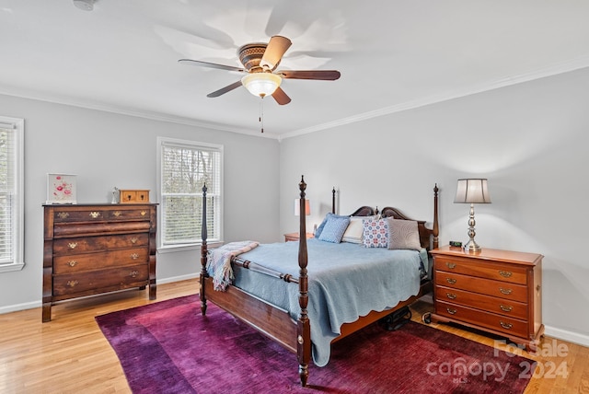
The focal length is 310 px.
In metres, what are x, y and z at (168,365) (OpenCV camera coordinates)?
(-1.00, 1.34, 2.48)

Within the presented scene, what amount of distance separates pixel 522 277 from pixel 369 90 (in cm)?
236

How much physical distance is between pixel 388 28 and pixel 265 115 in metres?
2.62

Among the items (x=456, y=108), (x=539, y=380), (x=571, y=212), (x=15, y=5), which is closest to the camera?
(x=15, y=5)

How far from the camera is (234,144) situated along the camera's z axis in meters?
5.45

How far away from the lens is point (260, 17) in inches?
81.4

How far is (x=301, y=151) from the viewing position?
18.5 ft

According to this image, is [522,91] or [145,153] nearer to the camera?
[522,91]

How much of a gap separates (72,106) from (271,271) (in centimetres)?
340

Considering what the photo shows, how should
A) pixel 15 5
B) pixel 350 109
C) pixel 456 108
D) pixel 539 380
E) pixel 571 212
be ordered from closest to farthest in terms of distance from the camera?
pixel 15 5 < pixel 539 380 < pixel 571 212 < pixel 456 108 < pixel 350 109

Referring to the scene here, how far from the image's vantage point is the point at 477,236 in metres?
3.43

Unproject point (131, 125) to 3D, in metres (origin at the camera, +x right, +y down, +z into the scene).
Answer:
(-2.29, -1.00, 4.37)

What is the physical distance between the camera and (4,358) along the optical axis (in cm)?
256

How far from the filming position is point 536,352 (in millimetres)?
2656

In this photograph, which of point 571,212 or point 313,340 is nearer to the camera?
point 313,340

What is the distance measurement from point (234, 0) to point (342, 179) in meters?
3.35

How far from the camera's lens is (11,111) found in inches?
140

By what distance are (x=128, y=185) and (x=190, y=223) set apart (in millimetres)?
1065

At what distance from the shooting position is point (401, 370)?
2393mm

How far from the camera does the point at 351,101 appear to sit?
3.94 metres

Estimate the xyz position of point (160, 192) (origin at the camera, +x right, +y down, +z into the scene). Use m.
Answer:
(-1.98, -0.06, 4.62)

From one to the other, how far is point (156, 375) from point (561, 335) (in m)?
3.56

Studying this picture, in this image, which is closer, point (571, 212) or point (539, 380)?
point (539, 380)
